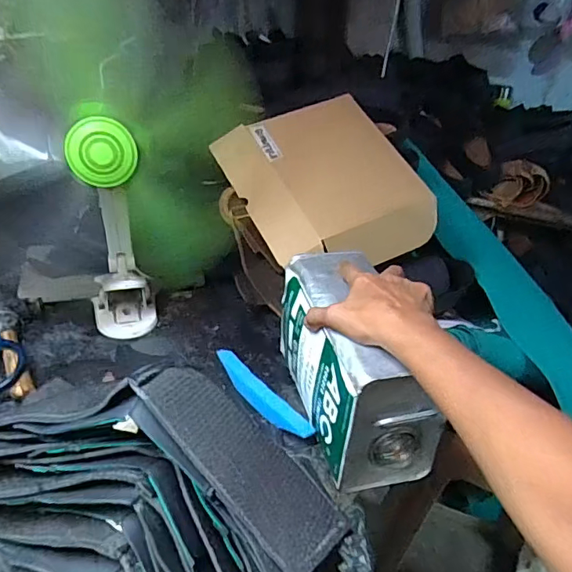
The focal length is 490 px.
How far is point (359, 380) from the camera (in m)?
0.506
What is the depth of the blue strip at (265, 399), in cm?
59.7
